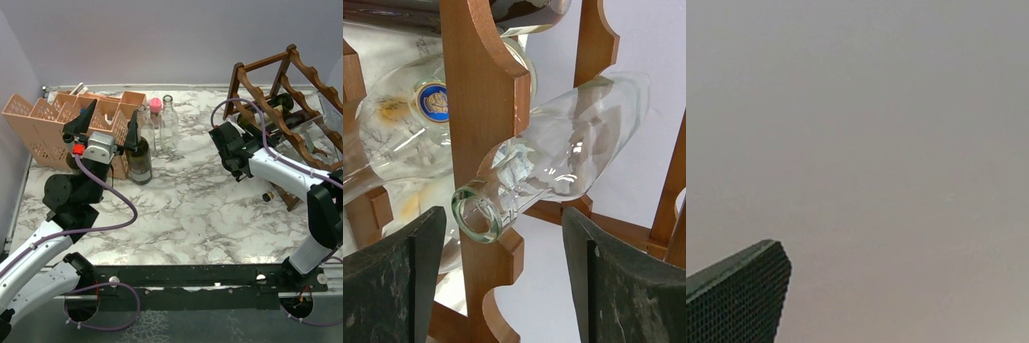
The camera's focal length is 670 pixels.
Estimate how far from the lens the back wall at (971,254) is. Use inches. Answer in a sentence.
From the lens, the back wall at (971,254) is about 26.5in away.
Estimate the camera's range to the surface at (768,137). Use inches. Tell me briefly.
Measured from the camera, the surface at (768,137) is 25.2in away.
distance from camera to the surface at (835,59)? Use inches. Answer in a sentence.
Seen from the camera, the surface at (835,59) lies at a depth of 24.4in.
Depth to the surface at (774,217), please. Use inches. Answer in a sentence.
Along the camera's viewing axis, the surface at (774,217) is 26.0in out.
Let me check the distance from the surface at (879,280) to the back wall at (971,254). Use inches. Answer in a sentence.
The Euclidean distance from the surface at (879,280) to the back wall at (971,254) measures 3.8in.
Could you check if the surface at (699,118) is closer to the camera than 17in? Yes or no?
No.
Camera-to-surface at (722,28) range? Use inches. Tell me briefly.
The surface at (722,28) appears at a camera distance of 24.2in.
